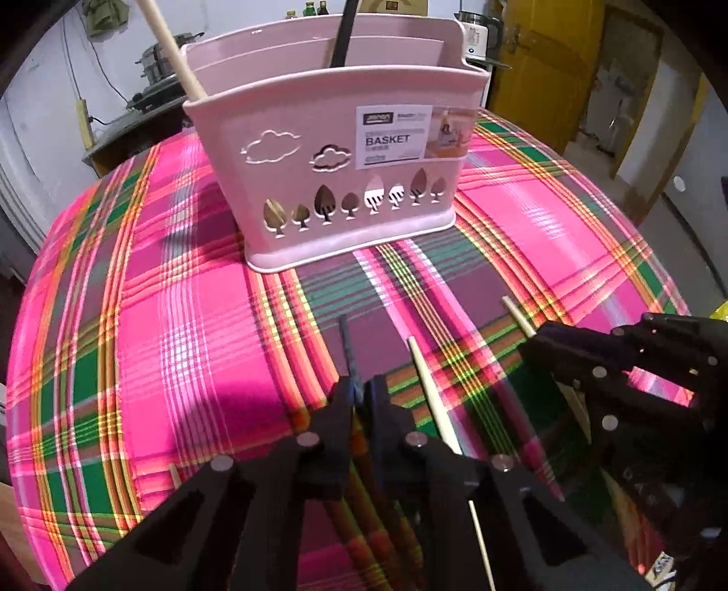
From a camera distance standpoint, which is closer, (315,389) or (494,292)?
(315,389)

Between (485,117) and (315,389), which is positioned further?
(485,117)

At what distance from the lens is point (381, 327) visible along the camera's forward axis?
0.469 ft

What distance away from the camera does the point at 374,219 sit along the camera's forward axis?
0.526 ft

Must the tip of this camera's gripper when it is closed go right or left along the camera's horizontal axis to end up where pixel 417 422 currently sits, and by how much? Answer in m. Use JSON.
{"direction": "right", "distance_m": 0.026}

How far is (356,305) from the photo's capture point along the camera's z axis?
0.15 m

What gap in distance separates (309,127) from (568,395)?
186mm

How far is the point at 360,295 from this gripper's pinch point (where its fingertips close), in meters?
0.05

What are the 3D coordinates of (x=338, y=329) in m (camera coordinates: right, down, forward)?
(-0.011, 0.009, 0.142)

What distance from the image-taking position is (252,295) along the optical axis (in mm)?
153

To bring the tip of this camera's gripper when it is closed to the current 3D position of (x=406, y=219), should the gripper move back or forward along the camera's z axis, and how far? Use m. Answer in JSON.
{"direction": "forward", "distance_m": 0.038}

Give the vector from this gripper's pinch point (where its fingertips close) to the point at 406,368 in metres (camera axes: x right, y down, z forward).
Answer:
(0.023, -0.008, 0.001)

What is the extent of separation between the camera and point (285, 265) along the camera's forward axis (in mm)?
162

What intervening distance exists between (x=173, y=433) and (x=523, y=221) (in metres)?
0.27

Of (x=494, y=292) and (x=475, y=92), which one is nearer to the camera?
(x=475, y=92)

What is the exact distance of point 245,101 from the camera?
0.08m

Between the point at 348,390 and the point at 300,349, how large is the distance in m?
0.04

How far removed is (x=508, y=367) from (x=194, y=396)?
0.539 ft

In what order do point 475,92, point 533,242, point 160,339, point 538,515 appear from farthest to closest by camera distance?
1. point 533,242
2. point 160,339
3. point 475,92
4. point 538,515

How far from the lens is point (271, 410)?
122mm

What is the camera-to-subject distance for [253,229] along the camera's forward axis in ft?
0.46

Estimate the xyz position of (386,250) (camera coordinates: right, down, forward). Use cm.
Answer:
(1.6, -3.8, 16.9)

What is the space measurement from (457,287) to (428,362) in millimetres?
50

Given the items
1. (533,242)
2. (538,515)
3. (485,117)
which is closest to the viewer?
(538,515)

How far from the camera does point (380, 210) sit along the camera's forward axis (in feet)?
0.51

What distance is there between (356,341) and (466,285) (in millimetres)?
72

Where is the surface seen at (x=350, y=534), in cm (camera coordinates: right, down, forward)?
(-0.4, 9.7, 9.4)
